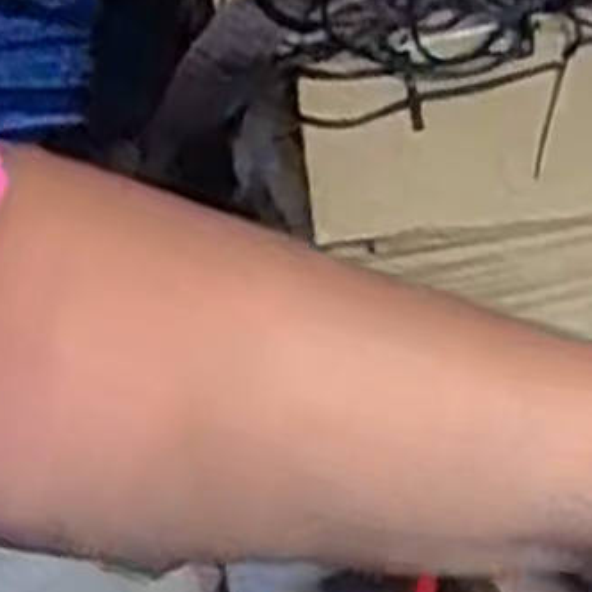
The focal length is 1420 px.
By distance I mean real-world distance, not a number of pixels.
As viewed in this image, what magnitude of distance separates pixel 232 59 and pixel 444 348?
206mm

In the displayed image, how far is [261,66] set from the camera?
49.2 cm

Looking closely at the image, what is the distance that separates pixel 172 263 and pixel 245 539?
0.072m

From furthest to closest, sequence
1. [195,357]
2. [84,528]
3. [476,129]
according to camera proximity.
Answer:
[476,129] > [84,528] > [195,357]

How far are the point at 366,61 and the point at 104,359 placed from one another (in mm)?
192

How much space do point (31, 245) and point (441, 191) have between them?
0.158 meters

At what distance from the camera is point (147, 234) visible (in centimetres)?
32.7

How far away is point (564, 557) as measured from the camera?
33.2 centimetres

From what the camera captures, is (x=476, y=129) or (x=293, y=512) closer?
(x=293, y=512)

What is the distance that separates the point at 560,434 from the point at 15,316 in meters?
0.126

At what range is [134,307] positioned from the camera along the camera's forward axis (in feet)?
1.049

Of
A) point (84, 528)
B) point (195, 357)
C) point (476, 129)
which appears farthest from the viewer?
point (476, 129)

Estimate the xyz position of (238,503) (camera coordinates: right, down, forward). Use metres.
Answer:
(-0.014, 0.049, 0.337)

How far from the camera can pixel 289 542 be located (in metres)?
0.344

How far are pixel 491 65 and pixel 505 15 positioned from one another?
0.038 m

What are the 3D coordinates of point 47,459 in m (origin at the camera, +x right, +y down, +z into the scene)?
(-0.058, 0.038, 0.339)

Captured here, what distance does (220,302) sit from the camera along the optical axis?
317 mm

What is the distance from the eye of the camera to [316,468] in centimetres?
32.7

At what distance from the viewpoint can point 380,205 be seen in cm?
45.4

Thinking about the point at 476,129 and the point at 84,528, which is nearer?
the point at 84,528

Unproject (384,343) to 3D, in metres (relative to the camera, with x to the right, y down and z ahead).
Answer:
(0.020, 0.011, 0.320)

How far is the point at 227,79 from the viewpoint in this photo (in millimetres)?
500
